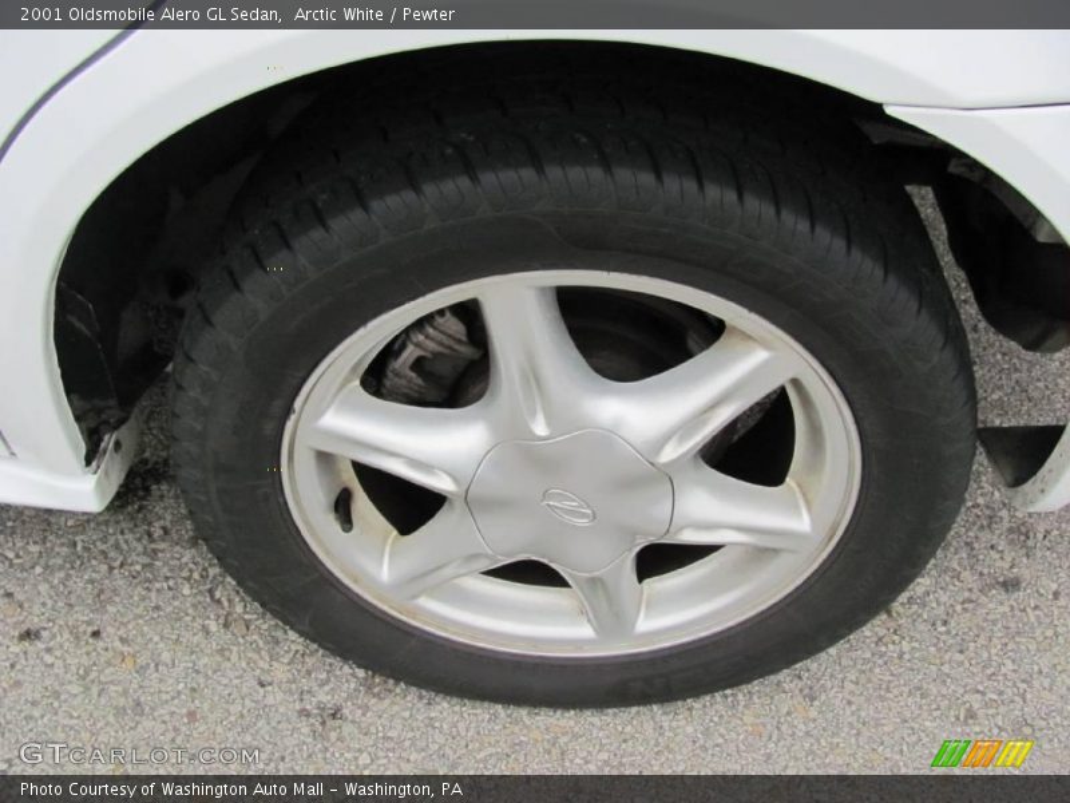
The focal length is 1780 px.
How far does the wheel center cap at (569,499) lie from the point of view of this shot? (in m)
I'd say 1.424 meters.
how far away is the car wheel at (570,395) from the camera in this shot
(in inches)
Roughly 54.0 inches from the viewpoint.
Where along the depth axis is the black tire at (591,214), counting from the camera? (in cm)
It's 124.5 centimeters away.
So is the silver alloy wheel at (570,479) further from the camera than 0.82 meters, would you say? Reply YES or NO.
YES
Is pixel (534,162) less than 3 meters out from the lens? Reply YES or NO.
YES
